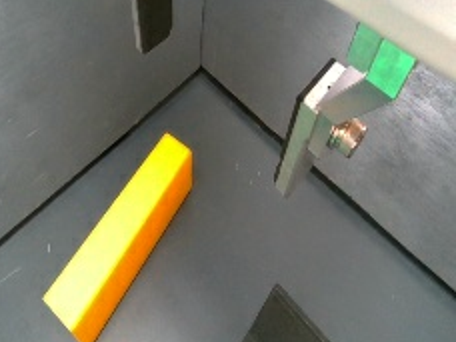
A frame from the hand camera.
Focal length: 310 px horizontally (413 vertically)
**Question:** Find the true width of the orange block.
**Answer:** 5.2cm

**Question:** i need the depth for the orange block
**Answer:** 23.6cm

